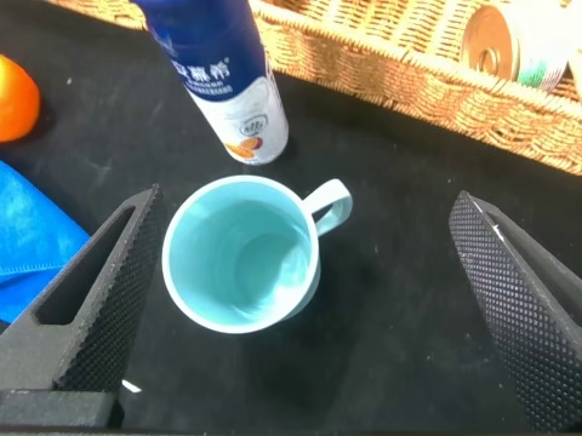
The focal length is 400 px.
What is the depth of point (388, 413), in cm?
25.4
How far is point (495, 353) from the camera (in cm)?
25.3
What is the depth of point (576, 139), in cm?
23.6
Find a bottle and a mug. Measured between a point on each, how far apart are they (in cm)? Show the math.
Bottle: at (204, 29), depth: about 15.8 cm
Mug: at (241, 267), depth: about 28.4 cm
Offset across the image: about 11.0 cm
Depth offset = 28.4 - 15.8 = 12.6 cm
Distance = sqrt(offset across the image^2 + depth offset^2) = sqrt(11.0^2 + 12.6^2) = 16.7 cm
